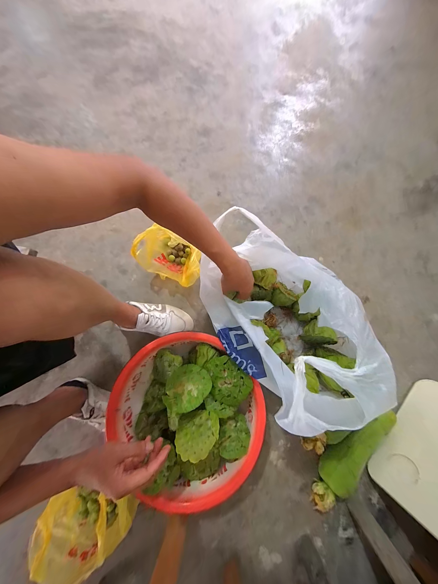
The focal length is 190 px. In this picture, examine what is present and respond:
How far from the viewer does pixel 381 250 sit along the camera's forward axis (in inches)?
25.91

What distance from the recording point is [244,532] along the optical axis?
17.66 inches

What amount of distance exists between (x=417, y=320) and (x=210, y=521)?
0.792 meters

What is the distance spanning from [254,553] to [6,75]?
2029 millimetres

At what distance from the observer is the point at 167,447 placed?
1.099 ft

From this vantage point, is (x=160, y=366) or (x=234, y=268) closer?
(x=234, y=268)

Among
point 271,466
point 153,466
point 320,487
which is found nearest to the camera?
point 153,466

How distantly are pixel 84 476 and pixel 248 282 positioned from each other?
41.5 centimetres

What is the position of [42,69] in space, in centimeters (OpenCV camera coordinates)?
(-77.3, -97.6, 82.2)

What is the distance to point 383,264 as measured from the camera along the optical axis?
2.101 ft

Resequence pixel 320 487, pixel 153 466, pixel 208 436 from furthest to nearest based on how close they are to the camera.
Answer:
pixel 320 487
pixel 208 436
pixel 153 466

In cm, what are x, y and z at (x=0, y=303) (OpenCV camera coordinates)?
(-18.7, 1.0, 16.0)

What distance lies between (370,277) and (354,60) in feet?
3.546

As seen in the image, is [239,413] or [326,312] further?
[239,413]

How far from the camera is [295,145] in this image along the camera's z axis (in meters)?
0.756

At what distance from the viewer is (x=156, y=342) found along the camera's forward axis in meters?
0.458

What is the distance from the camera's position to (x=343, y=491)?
40.4cm

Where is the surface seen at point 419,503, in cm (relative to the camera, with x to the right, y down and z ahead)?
(39.1, 41.3, 36.6)

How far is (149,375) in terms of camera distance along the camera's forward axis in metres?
0.509

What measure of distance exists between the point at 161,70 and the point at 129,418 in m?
1.457

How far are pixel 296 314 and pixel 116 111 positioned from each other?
1113mm

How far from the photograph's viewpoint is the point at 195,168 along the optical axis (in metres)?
0.726

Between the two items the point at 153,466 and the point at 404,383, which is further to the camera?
the point at 404,383
